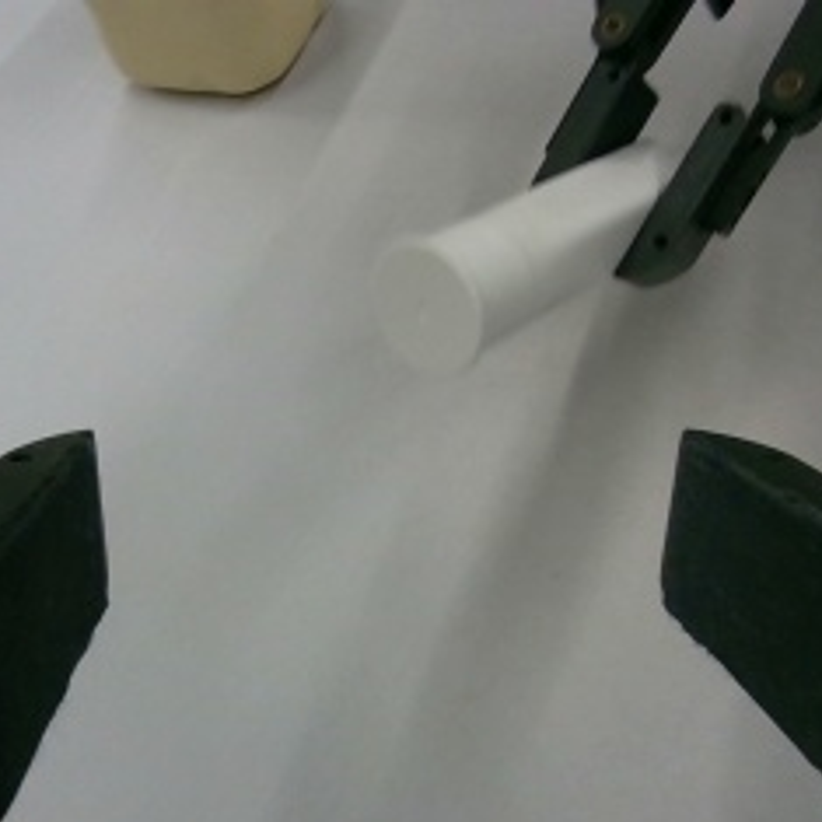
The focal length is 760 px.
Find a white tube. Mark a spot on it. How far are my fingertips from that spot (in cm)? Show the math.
Where the fingertips would meet: pixel (386, 470), depth ≈ 11.4 cm
White tube: pixel (473, 278), depth ≈ 15.2 cm
Forward = object depth - fingertip depth = 15.2 - 11.4 = 3.8 cm
Right of the fingertips ≈ 2.1 cm
Down from the fingertips ≈ -3.6 cm
Distance = sqrt(forward^2 + right^2 + down^2) = sqrt(3.8^2 + 2.1^2 + (-3.6)^2) = 5.6 cm
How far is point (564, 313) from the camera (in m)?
0.23
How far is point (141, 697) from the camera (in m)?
0.20
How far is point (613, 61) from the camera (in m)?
0.18
